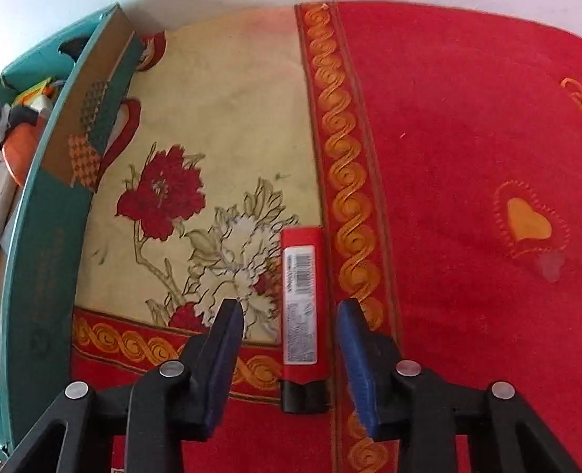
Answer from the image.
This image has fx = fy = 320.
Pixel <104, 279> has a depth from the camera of 6.6 inches.
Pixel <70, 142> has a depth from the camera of 6.4 inches.
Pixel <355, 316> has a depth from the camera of 4.1 inches.
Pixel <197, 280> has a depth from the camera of 6.2 inches.
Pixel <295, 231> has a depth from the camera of 5.7 inches.
